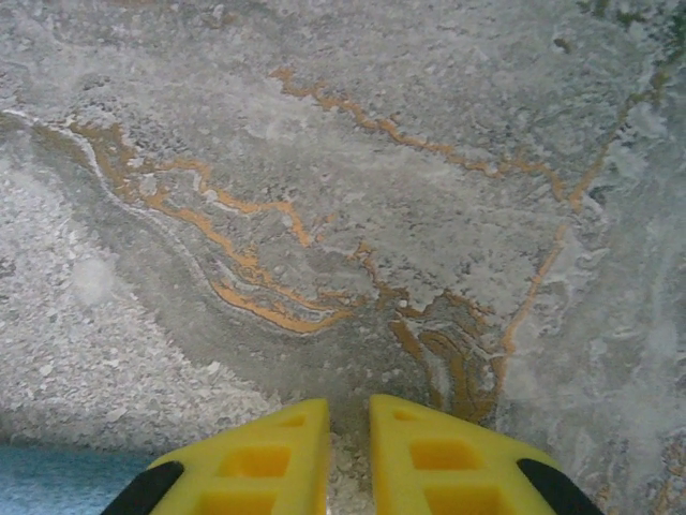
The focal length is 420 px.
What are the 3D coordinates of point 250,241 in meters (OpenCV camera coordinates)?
(-0.023, -0.004, 0.100)

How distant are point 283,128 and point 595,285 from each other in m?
0.08

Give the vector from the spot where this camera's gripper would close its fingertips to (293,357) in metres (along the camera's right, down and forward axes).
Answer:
(-0.013, -0.012, 0.005)

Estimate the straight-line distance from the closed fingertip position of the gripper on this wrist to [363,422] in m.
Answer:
0.004

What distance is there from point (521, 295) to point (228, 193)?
0.07 meters

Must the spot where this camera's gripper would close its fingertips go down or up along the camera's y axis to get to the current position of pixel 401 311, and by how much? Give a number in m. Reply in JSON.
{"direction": "up", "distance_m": 0.023}

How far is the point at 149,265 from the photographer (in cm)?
10.4

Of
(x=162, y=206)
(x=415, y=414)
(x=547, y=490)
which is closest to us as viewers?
(x=547, y=490)

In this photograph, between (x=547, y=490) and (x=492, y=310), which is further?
(x=492, y=310)

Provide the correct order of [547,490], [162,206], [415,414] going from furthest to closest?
[162,206]
[415,414]
[547,490]

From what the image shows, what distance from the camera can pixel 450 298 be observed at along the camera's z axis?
0.09m

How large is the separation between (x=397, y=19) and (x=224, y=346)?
86 mm

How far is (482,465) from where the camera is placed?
0.06m

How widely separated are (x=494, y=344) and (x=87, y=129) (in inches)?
4.48

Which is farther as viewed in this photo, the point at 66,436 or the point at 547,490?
the point at 66,436

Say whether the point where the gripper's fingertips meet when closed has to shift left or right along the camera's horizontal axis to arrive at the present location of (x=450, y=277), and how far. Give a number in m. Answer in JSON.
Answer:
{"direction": "right", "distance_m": 0.022}

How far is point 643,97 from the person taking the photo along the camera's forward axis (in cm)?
8.7

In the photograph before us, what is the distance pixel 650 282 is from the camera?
8.6 cm

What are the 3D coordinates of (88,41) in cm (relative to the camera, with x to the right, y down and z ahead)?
(-6.7, -5.6, 10.8)

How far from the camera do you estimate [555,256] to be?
0.293 feet

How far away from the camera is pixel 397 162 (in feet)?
0.31

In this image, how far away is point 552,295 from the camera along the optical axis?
8.9 cm

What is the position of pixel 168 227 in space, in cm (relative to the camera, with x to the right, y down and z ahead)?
(-4.4, -0.7, 10.4)

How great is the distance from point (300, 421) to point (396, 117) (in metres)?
0.07

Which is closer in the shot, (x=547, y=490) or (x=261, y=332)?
(x=547, y=490)

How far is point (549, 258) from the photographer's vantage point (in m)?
0.09

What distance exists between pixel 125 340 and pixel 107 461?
1.20 inches
